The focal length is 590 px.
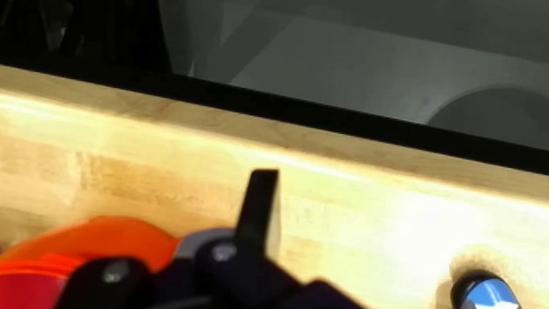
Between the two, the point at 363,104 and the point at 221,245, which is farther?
the point at 363,104

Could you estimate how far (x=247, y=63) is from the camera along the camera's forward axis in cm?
137.3

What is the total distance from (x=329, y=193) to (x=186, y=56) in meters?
1.127

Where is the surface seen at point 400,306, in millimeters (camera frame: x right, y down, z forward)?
(78, 93, 362)

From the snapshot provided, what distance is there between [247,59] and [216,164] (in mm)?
1045

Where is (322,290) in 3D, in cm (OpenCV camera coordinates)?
(0.8, 2.2, 9.7)

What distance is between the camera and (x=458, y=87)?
4.117ft

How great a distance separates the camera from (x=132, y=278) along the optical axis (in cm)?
10.8

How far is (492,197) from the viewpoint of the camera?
1.037ft

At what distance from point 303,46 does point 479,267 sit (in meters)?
1.027

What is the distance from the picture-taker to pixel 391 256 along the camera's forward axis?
13.68 inches

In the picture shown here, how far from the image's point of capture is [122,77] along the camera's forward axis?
40.1 centimetres

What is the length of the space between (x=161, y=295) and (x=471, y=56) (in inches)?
47.76

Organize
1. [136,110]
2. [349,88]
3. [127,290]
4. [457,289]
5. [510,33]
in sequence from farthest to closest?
[349,88]
[510,33]
[136,110]
[457,289]
[127,290]

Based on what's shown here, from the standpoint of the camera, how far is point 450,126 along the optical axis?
4.257 ft

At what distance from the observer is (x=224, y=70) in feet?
4.593

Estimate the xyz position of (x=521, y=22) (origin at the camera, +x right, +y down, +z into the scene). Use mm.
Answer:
(507, -272, 1161)

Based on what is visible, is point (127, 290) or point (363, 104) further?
point (363, 104)

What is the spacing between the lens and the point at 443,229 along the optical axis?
0.331 metres

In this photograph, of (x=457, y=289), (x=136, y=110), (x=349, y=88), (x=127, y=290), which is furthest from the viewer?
(x=349, y=88)

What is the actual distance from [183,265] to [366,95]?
1.235 metres

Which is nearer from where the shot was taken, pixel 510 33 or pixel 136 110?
pixel 136 110

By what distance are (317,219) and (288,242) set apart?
0.085ft
